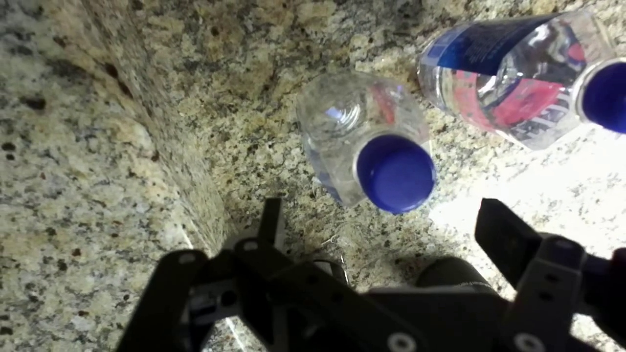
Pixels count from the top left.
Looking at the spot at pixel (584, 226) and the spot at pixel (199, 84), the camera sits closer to the spot at pixel (199, 84).
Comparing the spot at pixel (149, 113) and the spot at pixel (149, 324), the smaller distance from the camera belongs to the spot at pixel (149, 324).
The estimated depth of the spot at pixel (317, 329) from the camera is 8.2 centimetres.
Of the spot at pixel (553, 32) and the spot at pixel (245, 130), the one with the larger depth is the spot at pixel (245, 130).
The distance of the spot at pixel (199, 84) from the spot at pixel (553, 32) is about 24.2 centimetres.
